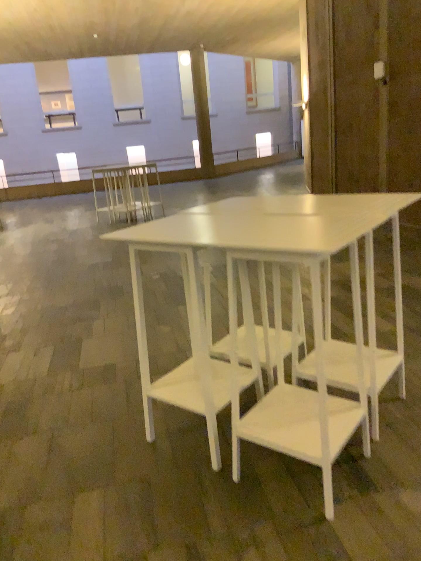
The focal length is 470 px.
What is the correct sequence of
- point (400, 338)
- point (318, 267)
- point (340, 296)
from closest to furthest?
point (318, 267), point (400, 338), point (340, 296)

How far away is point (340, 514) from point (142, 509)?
0.86m

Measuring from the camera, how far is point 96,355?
12.3ft

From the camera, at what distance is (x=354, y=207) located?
2287 millimetres

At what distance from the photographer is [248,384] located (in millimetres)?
2668

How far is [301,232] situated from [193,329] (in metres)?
0.93

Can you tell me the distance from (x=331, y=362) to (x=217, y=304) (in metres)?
1.89

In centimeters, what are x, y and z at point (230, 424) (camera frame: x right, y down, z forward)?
(10, 69, 225)

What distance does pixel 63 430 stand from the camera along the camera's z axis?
9.14 ft

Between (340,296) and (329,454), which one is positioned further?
(340,296)

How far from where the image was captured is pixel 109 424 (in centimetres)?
281

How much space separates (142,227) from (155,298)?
258 cm

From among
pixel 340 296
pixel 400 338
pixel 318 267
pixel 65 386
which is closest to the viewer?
pixel 318 267

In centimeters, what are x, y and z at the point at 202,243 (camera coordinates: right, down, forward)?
(-4, -16, 198)

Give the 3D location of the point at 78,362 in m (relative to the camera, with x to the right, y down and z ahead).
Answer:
(-1.03, 0.64, 3.66)

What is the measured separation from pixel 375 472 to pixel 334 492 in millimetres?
249

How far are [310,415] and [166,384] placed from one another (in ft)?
2.62

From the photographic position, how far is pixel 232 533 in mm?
1938

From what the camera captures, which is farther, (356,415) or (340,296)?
(340,296)

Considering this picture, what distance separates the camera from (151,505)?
2134 mm

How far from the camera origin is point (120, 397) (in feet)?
10.1

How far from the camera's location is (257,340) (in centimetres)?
265

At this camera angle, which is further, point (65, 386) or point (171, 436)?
point (65, 386)
